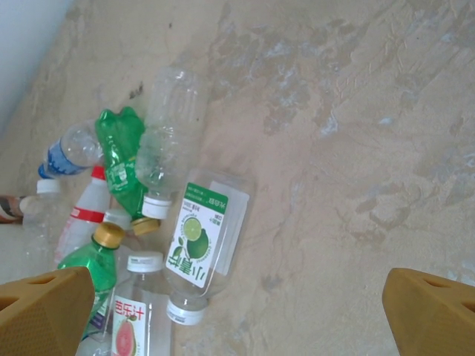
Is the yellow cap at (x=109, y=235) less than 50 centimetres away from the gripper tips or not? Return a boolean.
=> True
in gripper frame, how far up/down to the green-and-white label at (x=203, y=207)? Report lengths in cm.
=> Down 8.4 centimetres.
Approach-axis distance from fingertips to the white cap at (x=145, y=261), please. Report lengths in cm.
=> 17.9 centimetres.
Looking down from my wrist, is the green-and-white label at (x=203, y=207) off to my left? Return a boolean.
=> True
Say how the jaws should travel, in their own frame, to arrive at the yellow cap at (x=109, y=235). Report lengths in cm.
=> Left 14.0 centimetres, down 12.7 centimetres, forward 18.2 centimetres.
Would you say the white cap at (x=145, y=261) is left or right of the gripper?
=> Left.
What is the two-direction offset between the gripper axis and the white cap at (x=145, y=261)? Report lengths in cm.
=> Left 10.4 centimetres, down 16.0 centimetres.
